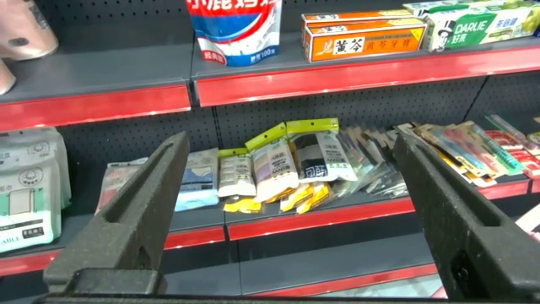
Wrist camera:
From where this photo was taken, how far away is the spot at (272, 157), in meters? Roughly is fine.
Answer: 0.77 m
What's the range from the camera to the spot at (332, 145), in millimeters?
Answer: 760 mm
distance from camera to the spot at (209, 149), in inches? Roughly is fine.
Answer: 34 in
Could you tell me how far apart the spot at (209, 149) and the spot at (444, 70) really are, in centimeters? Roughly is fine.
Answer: 64 cm
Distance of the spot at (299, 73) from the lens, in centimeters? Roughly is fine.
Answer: 43 cm
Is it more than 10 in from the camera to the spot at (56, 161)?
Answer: Yes
